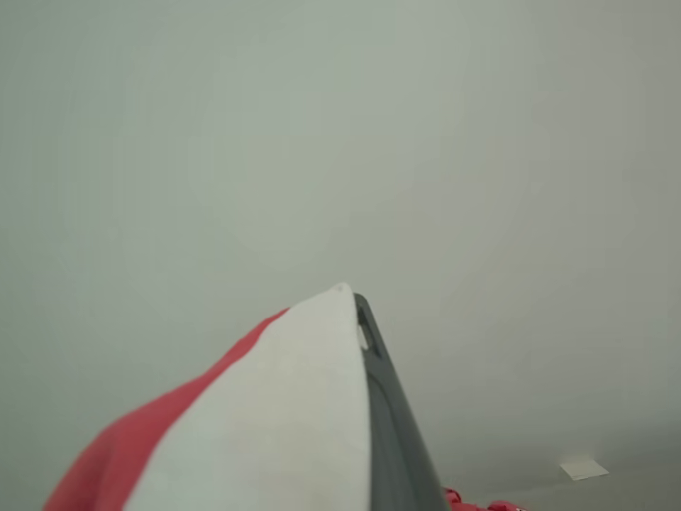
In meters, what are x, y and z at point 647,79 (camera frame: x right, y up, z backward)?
(0.480, 0.278, -0.527)

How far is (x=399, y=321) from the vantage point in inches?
21.41

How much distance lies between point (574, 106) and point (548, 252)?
0.23 metres

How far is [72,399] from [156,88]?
47.8 centimetres

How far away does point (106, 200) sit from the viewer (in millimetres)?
485

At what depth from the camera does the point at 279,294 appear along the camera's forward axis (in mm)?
522

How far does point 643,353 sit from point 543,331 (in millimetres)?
215

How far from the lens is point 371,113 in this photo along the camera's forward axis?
1.649ft

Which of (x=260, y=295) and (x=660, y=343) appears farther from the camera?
(x=660, y=343)

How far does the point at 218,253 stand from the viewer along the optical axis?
20.00 inches

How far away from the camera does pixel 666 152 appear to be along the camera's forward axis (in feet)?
1.79

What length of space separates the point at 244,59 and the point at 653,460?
40.57 inches

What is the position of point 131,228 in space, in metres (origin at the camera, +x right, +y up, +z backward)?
(-0.296, 0.038, -0.493)

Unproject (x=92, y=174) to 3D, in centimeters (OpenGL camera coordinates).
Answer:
(-34.0, 11.0, -47.9)

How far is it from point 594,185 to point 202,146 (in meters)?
0.60

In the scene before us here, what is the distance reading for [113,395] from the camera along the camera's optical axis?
20.40 inches

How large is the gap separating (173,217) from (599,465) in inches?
34.84

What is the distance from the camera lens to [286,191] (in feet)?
1.66

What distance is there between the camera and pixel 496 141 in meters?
0.52

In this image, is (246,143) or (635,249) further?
(635,249)

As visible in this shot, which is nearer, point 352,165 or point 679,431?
point 352,165
